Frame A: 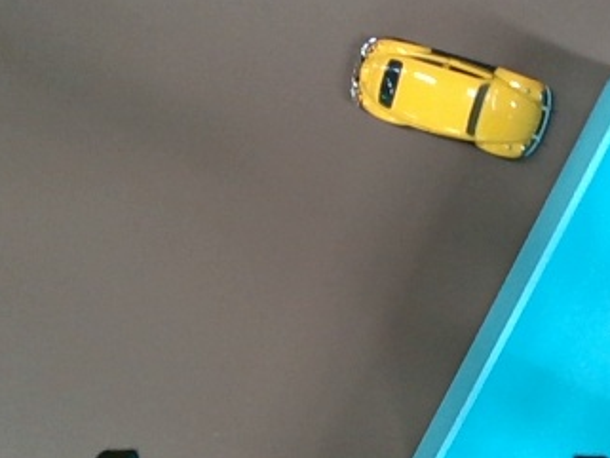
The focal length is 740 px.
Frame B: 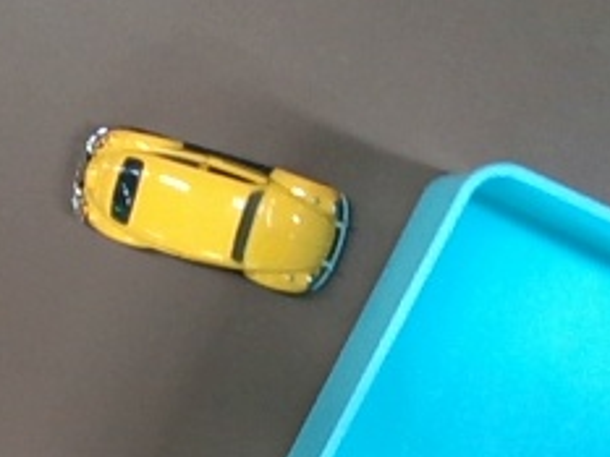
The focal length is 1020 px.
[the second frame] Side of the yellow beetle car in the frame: left.
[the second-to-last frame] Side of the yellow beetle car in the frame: right.
